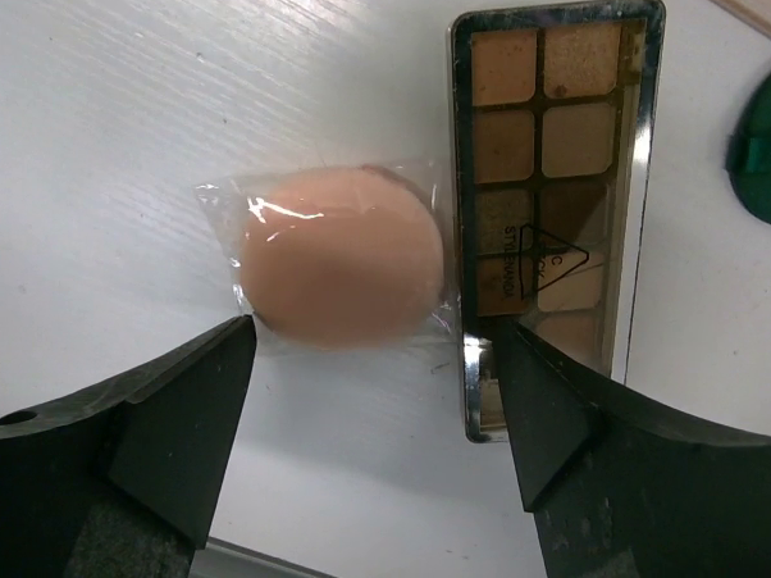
Relative to the end effector, the dark green compact at (760,145) falls on the right.
The dark green compact at (760,145) is at a depth of 13.5 cm.
